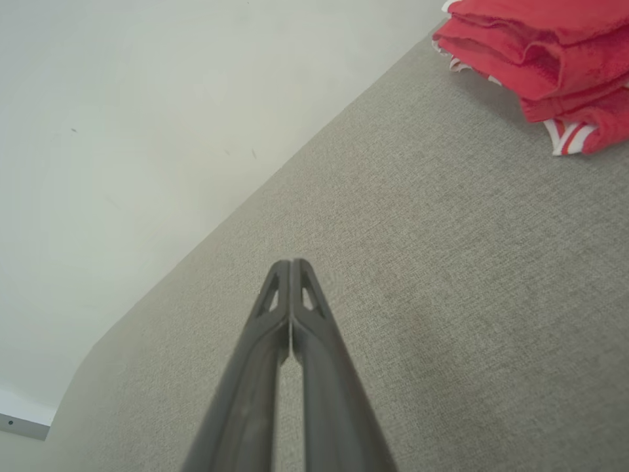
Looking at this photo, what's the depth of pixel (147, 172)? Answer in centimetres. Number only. 60.6
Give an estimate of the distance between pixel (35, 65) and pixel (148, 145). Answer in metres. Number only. 0.196
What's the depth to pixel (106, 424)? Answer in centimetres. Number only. 32.8
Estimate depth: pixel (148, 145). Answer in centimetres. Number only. 57.9
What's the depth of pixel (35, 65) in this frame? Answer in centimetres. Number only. 48.9
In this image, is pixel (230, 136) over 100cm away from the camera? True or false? false
